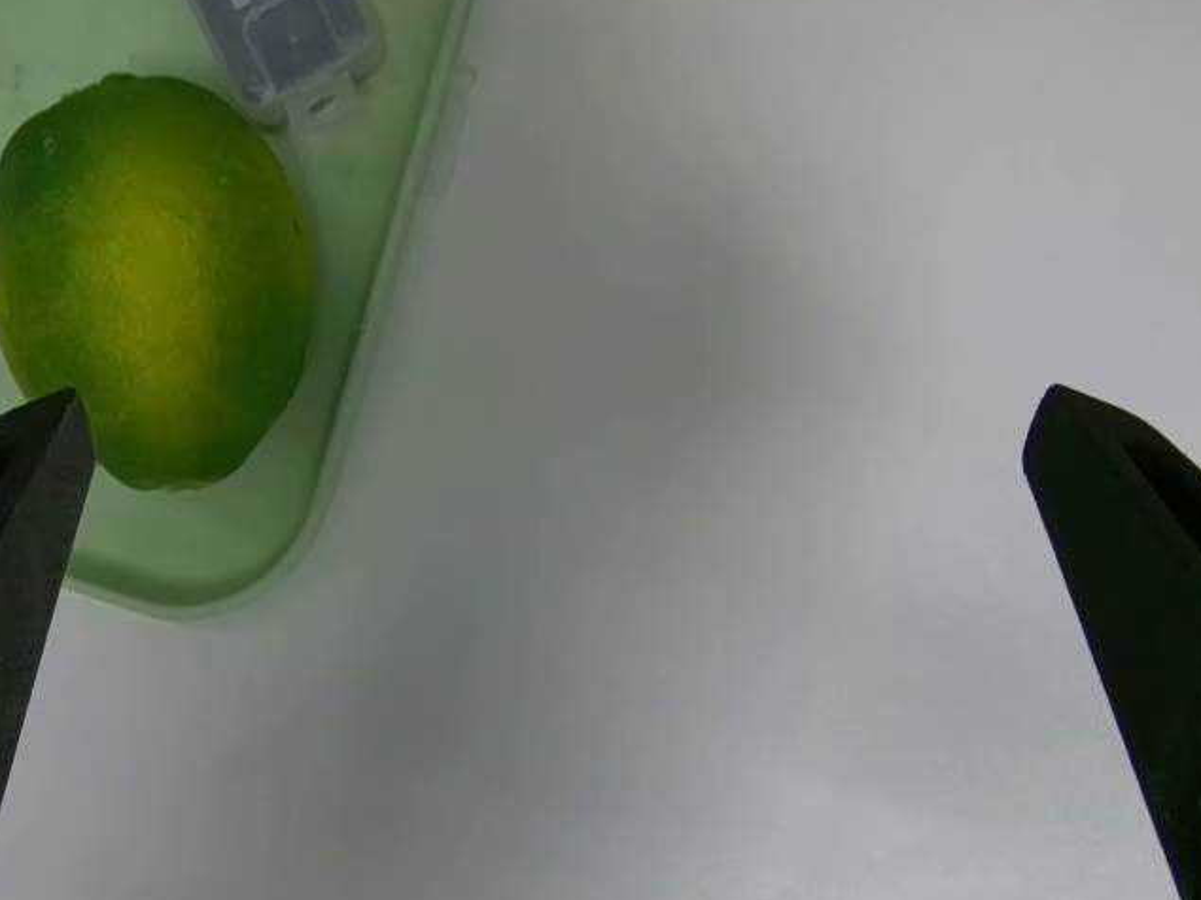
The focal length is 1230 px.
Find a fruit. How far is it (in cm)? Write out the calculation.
Pixel: (148, 252)
Edge pixels: (149, 78), (149, 488)
Apparent size = 488 - 78 = 410 px
Physical size ≈ 8.1 cm
Distance from the camera = focal length · physical size / apparent size = 1230 · 8.1 / 410 = 24.3 cm
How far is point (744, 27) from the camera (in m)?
0.273
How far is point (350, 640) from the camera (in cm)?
28.2
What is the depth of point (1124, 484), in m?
0.097
